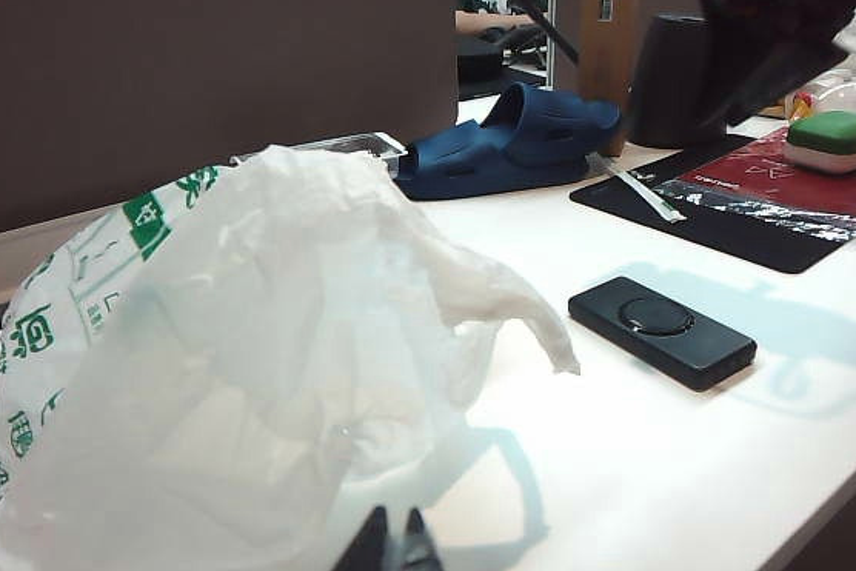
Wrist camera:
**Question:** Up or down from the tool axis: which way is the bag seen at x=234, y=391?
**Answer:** down

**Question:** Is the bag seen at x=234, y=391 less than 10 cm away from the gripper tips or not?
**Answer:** no

